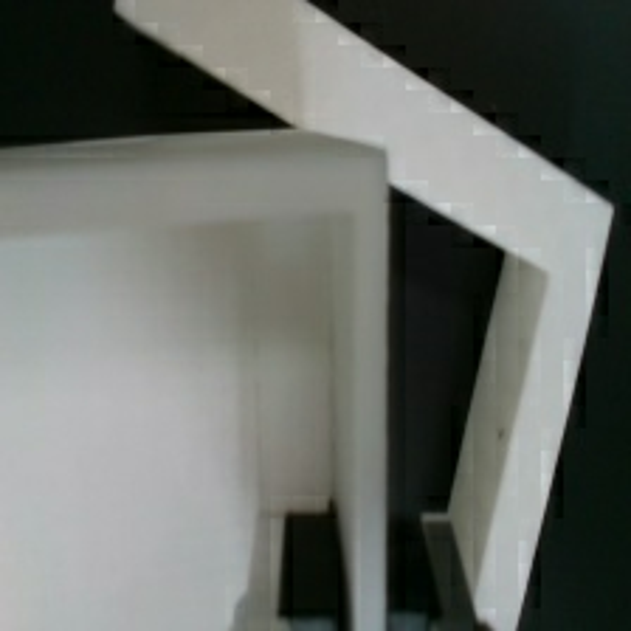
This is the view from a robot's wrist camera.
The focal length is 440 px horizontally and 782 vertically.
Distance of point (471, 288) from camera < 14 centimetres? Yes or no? No.
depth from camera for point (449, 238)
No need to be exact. 18 centimetres.
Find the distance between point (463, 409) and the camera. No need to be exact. 19 centimetres.
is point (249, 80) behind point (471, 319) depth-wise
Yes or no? No.
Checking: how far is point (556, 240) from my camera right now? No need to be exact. 16 centimetres.
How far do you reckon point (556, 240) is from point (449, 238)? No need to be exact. 4 centimetres.
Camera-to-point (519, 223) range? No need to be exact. 16 centimetres.
